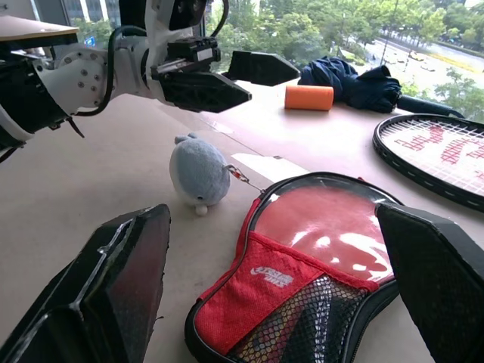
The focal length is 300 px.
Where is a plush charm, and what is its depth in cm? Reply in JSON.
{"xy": [199, 172], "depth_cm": 31.6}
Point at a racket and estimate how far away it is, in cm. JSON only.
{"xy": [435, 150], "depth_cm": 44.0}
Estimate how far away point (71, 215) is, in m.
0.323
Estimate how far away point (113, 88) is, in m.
0.307
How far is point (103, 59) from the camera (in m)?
0.297
